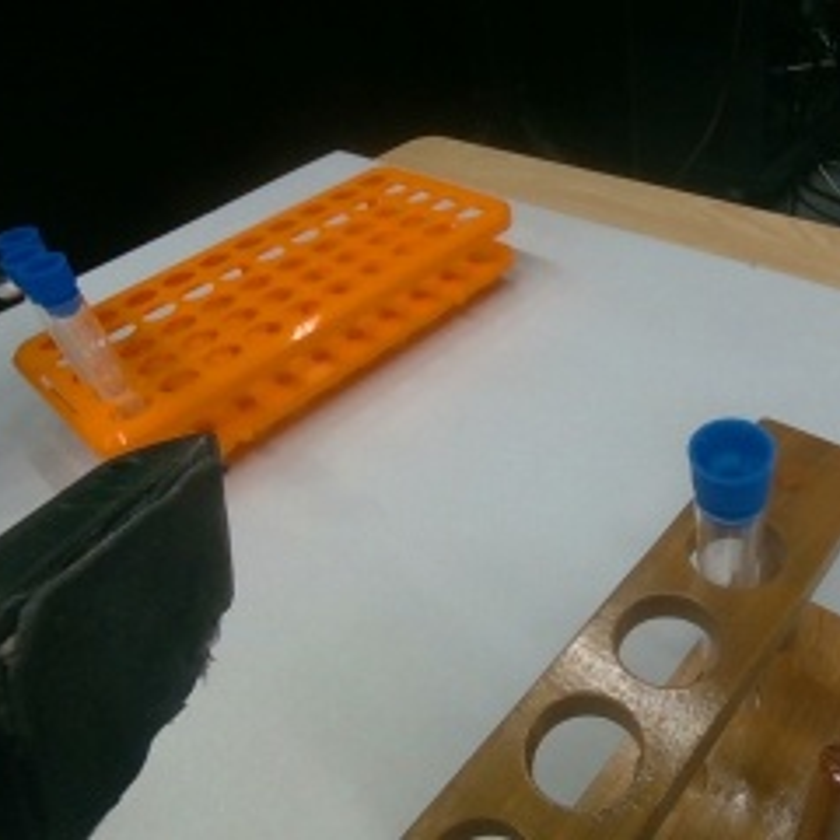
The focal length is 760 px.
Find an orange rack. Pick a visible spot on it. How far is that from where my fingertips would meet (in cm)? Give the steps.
Where the fingertips would meet: at (580, 463), depth ≈ 11.2 cm
Orange rack: at (246, 330), depth ≈ 36.0 cm
Forward = object depth − fingertip depth = 36.0 − 11.2 = 24.8 cm
Right of the fingertips ≈ -13.8 cm
Down from the fingertips ≈ -4.8 cm
Total distance = √(forward² + right² + down²) = √(24.8² + (-13.8)² + (-4.8)²) = 28.8 cm
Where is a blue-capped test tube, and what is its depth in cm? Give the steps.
Position in the image: (729, 446)
Edges: (694, 502), (764, 502)
Apparent span = 764 − 694 = 70 px
True span ≈ 1.3 cm
Depth = focal length × true span / apparent span = 760 × 1.3 / 70 = 14.1 cm
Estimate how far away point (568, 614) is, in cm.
27.2
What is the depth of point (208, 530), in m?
0.079
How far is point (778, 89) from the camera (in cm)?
161.7
